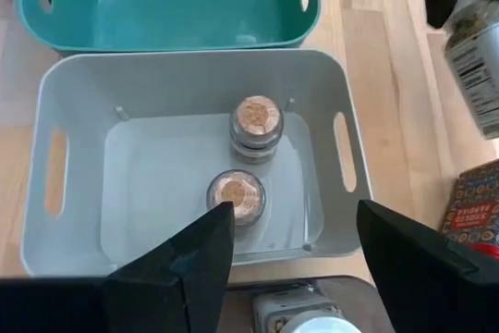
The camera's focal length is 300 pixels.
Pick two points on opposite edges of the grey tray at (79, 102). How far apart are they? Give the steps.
Real size ~ 19.7 cm
Edges: (31, 167), (363, 157)
Apparent size = sqrt((363 - 31)**2 + (167 - 157)**2) = 332 px
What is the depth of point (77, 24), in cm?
25.6
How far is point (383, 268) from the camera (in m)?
0.085
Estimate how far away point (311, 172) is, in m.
0.265
